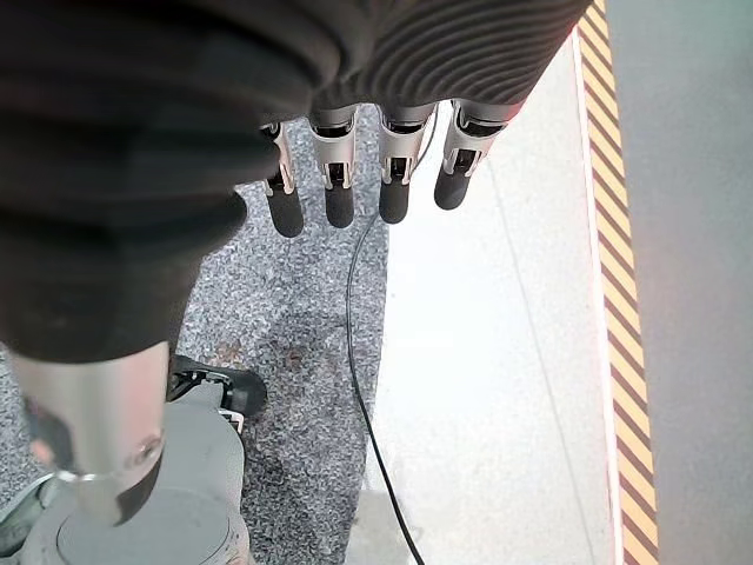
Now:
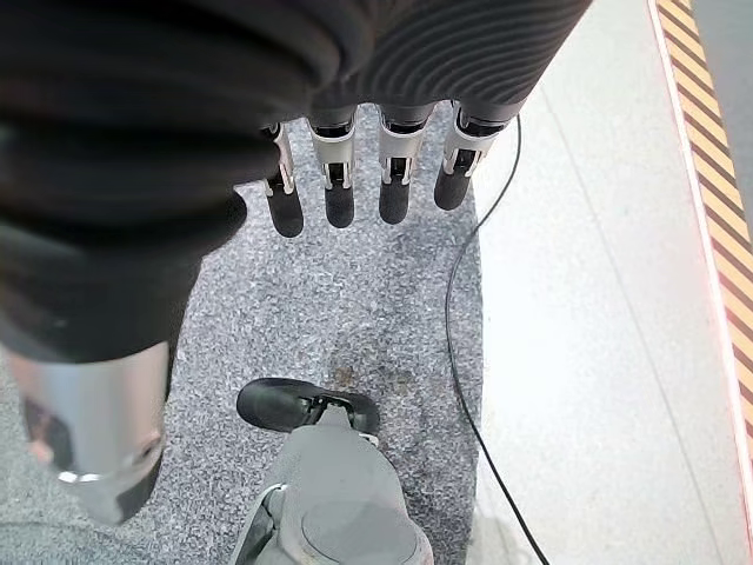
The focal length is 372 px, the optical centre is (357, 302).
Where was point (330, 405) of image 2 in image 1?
[204, 381]
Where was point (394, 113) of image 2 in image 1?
on the gripper
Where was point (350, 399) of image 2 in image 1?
[230, 375]
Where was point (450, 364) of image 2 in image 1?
[348, 339]
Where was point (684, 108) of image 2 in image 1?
[587, 106]
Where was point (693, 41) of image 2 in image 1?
[603, 42]
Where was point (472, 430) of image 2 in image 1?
[366, 407]
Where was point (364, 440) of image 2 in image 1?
[223, 419]
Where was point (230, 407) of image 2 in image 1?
hidden
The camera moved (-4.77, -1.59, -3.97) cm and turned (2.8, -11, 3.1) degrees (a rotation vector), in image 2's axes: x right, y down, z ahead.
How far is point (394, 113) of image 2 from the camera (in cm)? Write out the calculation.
Same point in image 1: it moves with the camera, so can't triangulate
Depth: about 12.3 cm
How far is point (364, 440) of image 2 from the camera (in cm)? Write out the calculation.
Same point in image 1: (223, 419)
Lens distortion: small
Corrected for the turn = (223, 419) rotated by (-2.8, 11, -3.1) degrees = (304, 438)
Shift in x = 304 - 364 = -60 px
Pixels from centre = 304 - 357 = -53 px
Depth = (focal length * move right - pixels from centre * move ahead) / shift = (372 * (-4.77) - (-53) * (-3.97)) / (-60) = (-1774.44 - 210.41) / (-60) = -1984.85 / (-60) = 33.1 cm
